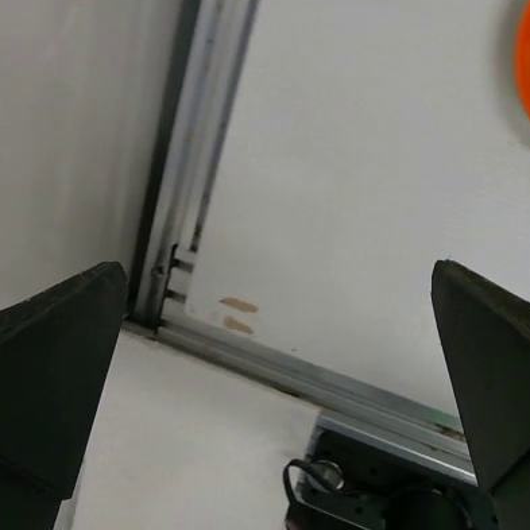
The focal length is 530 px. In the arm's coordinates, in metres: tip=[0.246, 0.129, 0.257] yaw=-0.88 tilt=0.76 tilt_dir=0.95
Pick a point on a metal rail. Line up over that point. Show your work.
Metal rail: pixel (209, 112)
Going straight down, the gripper lands at: (367, 183)
Error right in the image ≈ -0.129 m
Error up in the image ≈ 0.054 m
Image right, in the arm's axes = (cos(yaw), sin(yaw)) = (cos(-0.88), sin(-0.88)) = (0.637, -0.771)
Image up, in the arm's axes = (-sin(yaw), cos(yaw)) = (0.771, 0.637)
Move = error right * image right + error up * image up = -0.129 * (0.637, -0.771) + 0.054 * (0.771, 0.637) = (-0.041, 0.134) m
Goal = tip + move = (0.246, 0.129) + (-0.041, 0.134) = (0.205, 0.263) m
Length of the move = sqrt((-0.041)^2 + 0.134^2) = 0.140 m
Lined up before the move (within 0.02 m)? 0.140 >= 0.02, so no
